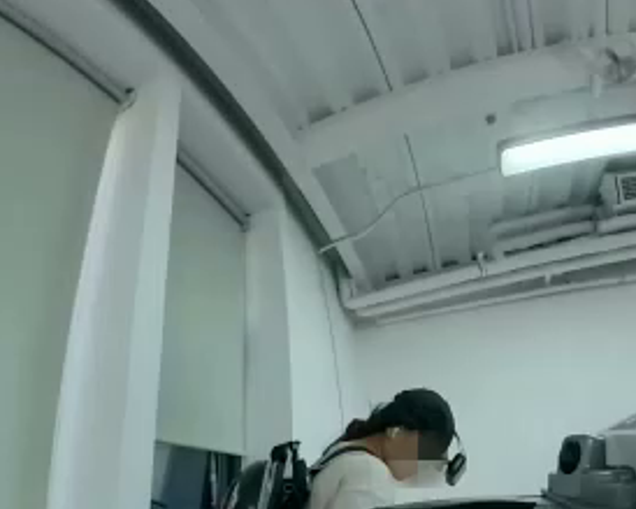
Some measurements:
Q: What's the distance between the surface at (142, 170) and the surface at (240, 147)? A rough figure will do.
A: That's roughly 71 cm.
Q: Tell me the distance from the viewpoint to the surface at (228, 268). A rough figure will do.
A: Close to 154 cm.
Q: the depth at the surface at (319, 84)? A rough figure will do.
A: The camera is 172 cm from the surface at (319, 84).
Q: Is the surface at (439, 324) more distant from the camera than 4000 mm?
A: nope
